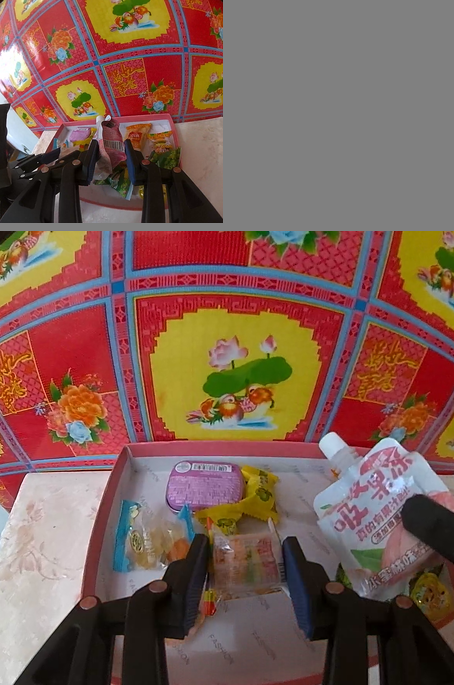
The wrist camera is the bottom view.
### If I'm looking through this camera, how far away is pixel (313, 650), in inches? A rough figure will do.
~4 in

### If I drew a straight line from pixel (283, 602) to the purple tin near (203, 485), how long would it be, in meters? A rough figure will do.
~0.10 m

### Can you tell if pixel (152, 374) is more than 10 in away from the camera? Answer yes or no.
No

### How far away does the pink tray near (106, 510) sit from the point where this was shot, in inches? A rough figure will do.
~6 in

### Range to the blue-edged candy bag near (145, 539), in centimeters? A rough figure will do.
~13 cm

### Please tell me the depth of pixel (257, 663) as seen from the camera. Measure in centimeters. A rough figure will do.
~10 cm

